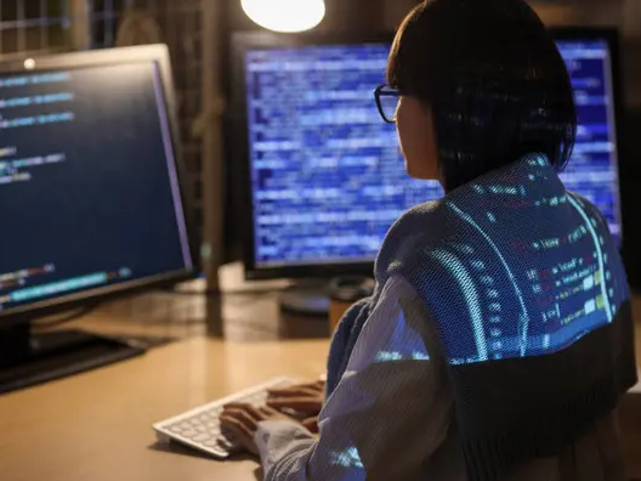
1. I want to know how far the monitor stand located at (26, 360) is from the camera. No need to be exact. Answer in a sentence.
Measured from the camera, the monitor stand located at (26, 360) is 2.2 m away.
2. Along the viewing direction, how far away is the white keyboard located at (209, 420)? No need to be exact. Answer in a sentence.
The estimated depth of the white keyboard located at (209, 420) from the camera is 2.0 m.
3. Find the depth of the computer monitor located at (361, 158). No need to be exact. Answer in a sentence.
Looking through the camera, the computer monitor located at (361, 158) is about 2.4 m away.
